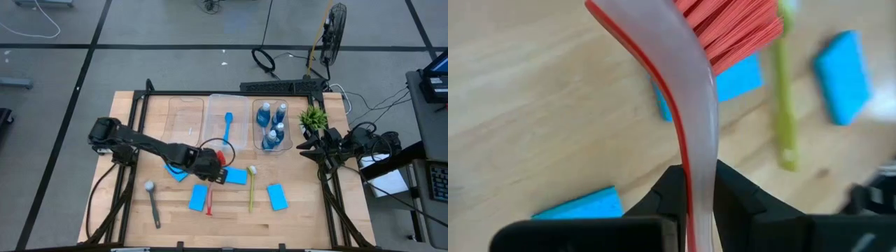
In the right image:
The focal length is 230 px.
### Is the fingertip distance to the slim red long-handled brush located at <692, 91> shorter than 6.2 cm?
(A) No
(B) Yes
(B) Yes

